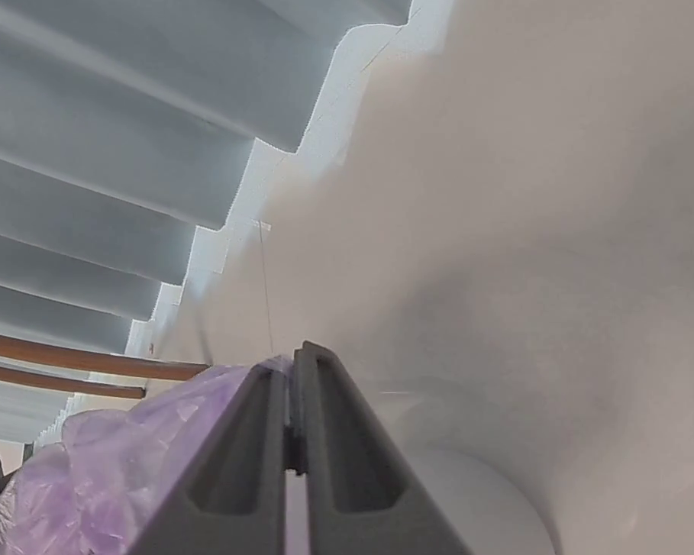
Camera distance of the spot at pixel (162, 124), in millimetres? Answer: 481 millimetres
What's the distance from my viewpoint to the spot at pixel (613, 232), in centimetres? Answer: 23.4 centimetres
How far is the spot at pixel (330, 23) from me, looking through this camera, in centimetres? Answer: 42.2 centimetres
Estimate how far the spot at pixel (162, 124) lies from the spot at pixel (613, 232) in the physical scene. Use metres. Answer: 0.528 metres
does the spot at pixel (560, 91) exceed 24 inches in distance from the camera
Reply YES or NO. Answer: NO
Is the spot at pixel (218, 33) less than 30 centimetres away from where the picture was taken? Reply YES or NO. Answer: NO
